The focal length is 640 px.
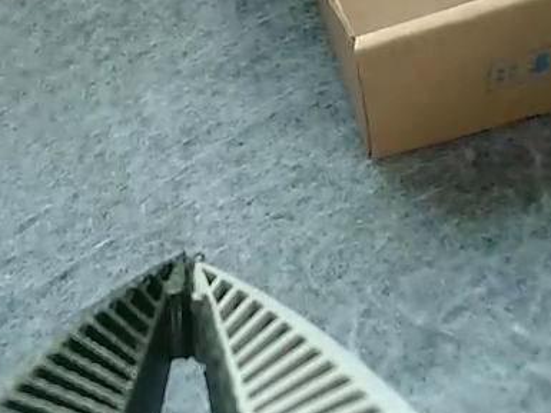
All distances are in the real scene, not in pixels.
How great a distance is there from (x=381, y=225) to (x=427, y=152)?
0.027 meters

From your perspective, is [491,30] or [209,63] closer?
[491,30]

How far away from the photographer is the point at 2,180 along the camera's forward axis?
0.746 ft

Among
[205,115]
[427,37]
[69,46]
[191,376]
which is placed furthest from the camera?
[69,46]

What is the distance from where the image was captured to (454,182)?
7.34 inches

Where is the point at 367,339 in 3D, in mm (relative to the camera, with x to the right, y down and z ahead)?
(23, 34, 171)

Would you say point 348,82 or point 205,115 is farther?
point 205,115

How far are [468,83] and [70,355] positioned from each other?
0.401ft

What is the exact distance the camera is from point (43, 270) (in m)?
0.205

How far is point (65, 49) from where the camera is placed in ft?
0.830

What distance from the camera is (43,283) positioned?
0.202 metres

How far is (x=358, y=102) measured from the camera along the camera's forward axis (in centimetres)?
18.0

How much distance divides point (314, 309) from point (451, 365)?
0.037 m

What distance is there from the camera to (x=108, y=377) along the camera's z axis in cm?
9.3

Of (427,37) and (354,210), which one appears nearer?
(427,37)

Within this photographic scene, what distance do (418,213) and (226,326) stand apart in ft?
0.304

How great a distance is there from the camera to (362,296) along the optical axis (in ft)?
0.580

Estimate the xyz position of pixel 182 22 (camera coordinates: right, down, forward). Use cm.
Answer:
(-3.6, -7.1, 24.4)

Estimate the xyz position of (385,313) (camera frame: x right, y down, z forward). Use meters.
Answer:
(0.029, 0.028, 0.173)

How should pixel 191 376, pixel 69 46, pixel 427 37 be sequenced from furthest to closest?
pixel 69 46 > pixel 191 376 > pixel 427 37

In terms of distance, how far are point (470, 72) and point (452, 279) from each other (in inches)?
2.11

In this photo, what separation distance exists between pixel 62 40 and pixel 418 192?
0.519 feet

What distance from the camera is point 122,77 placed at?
23.8cm
